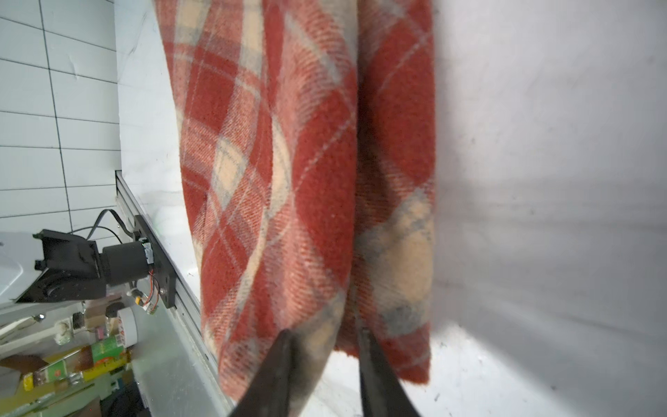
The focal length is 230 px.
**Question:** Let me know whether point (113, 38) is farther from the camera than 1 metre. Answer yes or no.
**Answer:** no

